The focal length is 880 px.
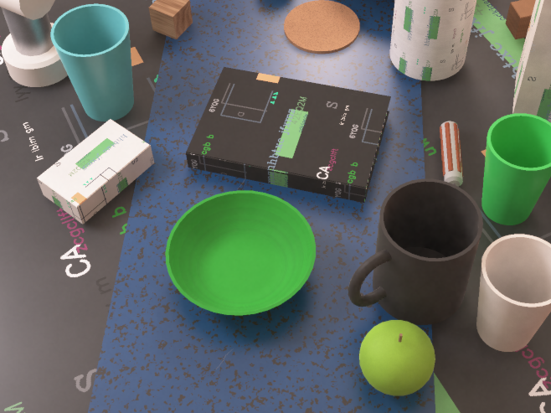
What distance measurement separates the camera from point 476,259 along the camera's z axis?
2.646 feet

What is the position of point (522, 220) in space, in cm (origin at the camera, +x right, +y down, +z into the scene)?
(23.4, 1.3, 82.7)

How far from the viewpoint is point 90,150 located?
85.9 cm

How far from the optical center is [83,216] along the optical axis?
833 millimetres

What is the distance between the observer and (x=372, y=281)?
0.792m

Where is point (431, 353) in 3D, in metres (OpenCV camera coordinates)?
(0.125, 0.118, 0.699)

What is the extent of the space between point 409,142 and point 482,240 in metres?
0.134

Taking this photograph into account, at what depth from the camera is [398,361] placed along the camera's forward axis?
0.685m

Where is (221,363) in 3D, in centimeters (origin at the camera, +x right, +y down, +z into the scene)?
(-4.6, 13.4, 74.7)

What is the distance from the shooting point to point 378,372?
27.20 inches

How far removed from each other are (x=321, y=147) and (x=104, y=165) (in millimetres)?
213

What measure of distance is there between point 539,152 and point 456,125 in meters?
0.106

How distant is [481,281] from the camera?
0.698 m

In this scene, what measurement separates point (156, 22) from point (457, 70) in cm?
34.0

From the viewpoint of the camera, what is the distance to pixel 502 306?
683 millimetres

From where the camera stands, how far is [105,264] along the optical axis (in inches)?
32.10
